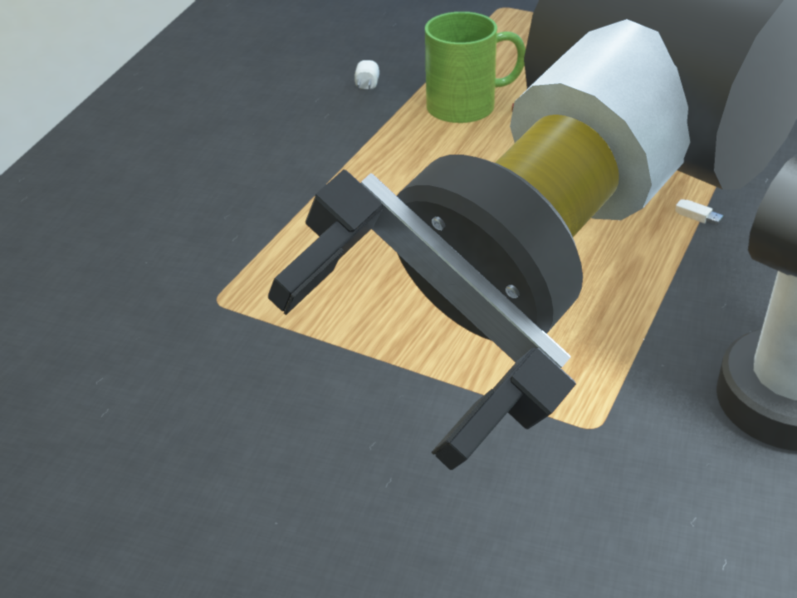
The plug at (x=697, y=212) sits 99.0 cm from the camera.
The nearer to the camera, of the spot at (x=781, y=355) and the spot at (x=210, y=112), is the spot at (x=781, y=355).
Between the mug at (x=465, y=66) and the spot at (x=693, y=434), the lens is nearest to the spot at (x=693, y=434).
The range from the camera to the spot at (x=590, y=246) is 97.0 cm.
